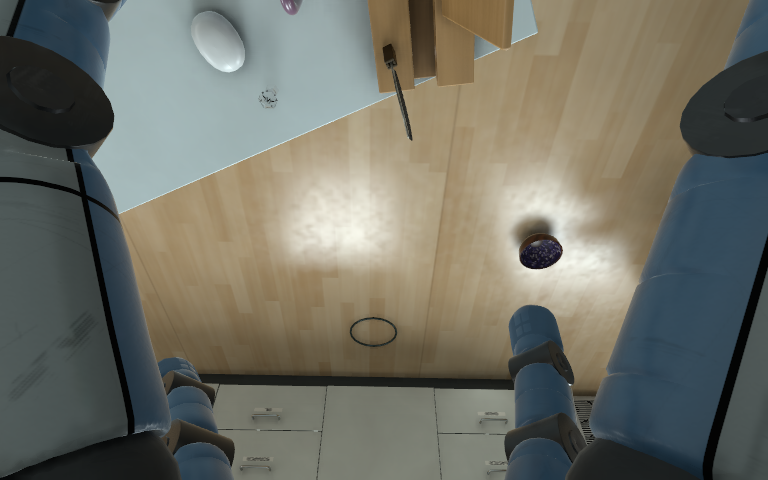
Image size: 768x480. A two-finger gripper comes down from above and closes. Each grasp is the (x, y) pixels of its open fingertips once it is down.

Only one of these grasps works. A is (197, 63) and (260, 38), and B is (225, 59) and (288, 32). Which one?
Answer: A

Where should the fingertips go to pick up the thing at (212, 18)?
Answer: [[196, 51], [247, 26]]

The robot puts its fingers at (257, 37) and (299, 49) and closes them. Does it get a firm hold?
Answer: No

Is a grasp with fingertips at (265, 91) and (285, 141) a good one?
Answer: No

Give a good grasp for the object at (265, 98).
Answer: [[254, 83], [288, 100]]

